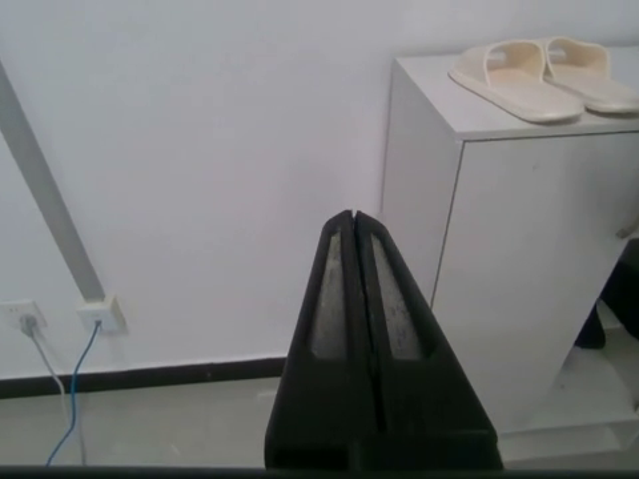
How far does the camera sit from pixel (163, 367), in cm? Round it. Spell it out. one hundred ten centimetres
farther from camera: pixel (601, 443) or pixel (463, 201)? pixel (601, 443)
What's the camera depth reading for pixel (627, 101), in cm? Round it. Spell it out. fifty centimetres
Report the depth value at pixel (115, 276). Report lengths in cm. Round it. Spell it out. ninety-two centimetres
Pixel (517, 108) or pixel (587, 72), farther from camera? pixel (587, 72)
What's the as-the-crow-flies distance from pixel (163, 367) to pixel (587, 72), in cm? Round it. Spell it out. one hundred eight centimetres
